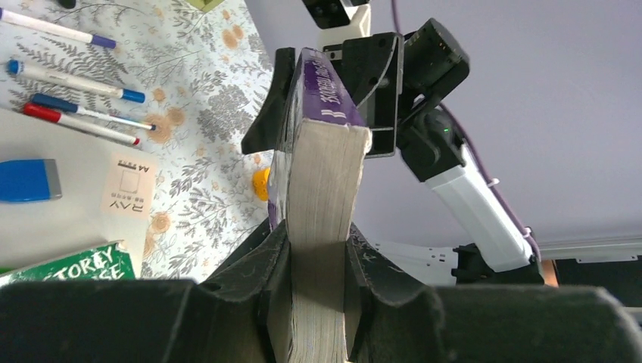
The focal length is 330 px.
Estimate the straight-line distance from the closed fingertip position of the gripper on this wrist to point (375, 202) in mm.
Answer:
748

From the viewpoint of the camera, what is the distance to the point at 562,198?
0.70 metres

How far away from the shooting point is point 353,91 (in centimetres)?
29.5

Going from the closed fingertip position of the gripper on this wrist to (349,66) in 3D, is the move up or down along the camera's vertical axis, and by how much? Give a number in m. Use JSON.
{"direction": "up", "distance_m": 0.128}

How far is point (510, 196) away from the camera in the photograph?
0.74 m

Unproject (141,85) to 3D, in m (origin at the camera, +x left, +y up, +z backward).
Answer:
(0.269, 0.148, -0.479)

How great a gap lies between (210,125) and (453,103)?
1.623ft

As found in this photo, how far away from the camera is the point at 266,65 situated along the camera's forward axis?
0.76 m

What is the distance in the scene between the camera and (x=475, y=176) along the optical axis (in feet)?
1.31

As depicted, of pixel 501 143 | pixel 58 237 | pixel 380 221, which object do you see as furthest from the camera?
pixel 380 221

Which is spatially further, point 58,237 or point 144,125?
point 144,125

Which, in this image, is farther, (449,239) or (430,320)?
(449,239)

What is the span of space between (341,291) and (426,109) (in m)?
0.29

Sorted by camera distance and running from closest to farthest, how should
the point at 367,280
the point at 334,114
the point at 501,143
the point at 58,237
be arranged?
the point at 367,280 → the point at 334,114 → the point at 58,237 → the point at 501,143

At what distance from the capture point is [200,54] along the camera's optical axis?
59.0cm

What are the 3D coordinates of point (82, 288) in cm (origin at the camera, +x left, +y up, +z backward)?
(2.5, -1.1, -3.3)

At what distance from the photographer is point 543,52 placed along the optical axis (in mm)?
586

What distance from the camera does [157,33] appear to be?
51.9 cm

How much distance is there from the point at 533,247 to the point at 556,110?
0.33m

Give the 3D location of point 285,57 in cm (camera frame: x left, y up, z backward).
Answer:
(3.8, 13.1, -33.2)

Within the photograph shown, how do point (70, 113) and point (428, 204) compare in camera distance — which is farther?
point (428, 204)

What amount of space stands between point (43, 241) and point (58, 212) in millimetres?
33

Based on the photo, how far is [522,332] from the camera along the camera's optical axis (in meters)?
0.03

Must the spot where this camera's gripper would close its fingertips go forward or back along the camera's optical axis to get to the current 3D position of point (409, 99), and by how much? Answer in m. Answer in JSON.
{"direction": "forward", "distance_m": 0.221}

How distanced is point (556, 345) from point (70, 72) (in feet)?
1.72

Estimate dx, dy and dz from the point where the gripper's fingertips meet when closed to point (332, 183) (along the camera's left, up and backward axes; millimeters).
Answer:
(-5, 19, 42)

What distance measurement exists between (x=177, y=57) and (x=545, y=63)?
0.66m
